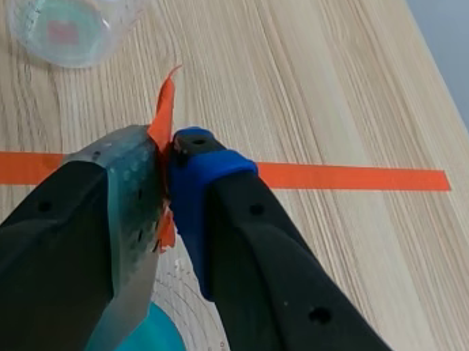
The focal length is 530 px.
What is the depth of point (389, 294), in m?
0.373
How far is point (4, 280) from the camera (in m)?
0.070
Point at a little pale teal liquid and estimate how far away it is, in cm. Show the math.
Position in the image: (65, 31)
Edge pixels: (25, 9), (104, 49)
Size in pixels = √((104 - 25)² + (49 - 9)²) = 89 px
Real size ≈ 4.9 cm
Depth = focal length · real size / size in pixels = 530 · 4.9 / 89 = 29.2 cm
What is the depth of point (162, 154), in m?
0.128
